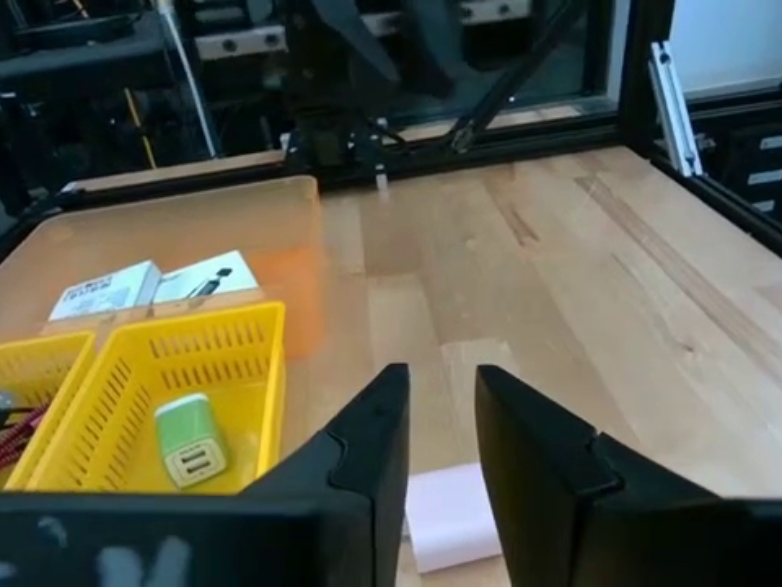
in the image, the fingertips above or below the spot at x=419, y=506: Above.
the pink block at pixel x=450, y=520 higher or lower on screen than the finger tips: Lower.
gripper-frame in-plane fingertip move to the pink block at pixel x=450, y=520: 14 millimetres to the right / 113 millimetres down.
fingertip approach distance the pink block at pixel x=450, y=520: 86 millimetres.
